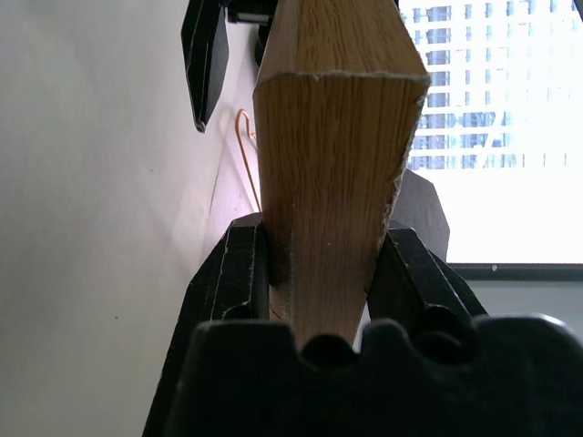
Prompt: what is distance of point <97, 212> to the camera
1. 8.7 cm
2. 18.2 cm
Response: 2.

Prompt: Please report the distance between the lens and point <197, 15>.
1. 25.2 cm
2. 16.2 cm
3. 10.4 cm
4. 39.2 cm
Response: 2.

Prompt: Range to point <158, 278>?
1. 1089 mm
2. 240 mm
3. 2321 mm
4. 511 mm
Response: 2.

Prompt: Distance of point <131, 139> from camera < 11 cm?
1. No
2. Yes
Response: 1.

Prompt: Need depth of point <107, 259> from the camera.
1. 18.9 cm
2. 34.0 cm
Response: 1.

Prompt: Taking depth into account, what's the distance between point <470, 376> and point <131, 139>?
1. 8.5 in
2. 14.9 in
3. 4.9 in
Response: 1.

